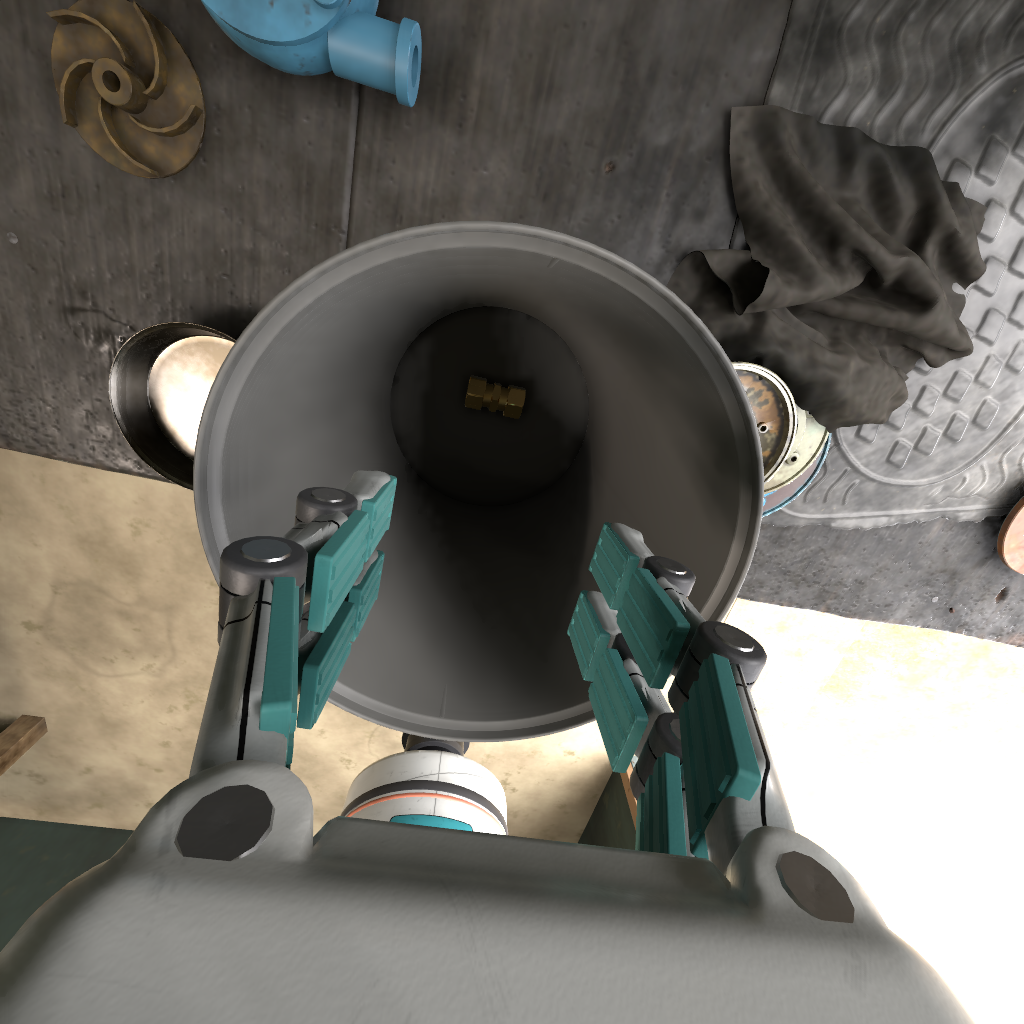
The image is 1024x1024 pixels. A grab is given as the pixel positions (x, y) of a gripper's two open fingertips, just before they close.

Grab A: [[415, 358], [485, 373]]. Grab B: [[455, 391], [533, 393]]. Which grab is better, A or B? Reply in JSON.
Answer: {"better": "B", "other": "finger_hits_object"}

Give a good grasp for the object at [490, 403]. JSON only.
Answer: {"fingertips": [[462, 384], [527, 402]]}

